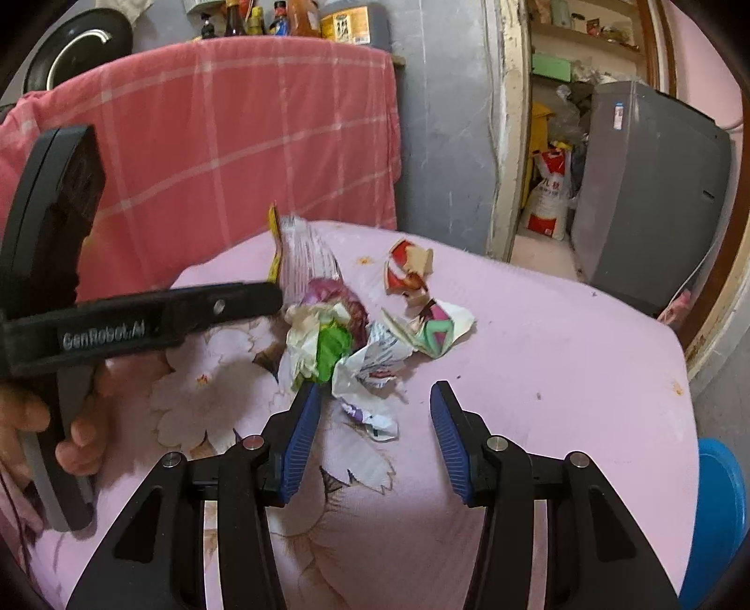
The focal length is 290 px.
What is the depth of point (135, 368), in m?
0.15
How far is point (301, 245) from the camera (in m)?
0.15
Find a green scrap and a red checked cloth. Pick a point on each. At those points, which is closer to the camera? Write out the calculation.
Green scrap: pixel (334, 347), depth ≈ 12.8 cm
Red checked cloth: pixel (244, 136), depth ≈ 24.5 cm
Compare the depths: 12.8 < 24.5
Closer to the camera: green scrap
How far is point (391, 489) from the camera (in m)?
0.10
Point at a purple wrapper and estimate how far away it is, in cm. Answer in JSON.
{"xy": [335, 295], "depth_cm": 14.7}
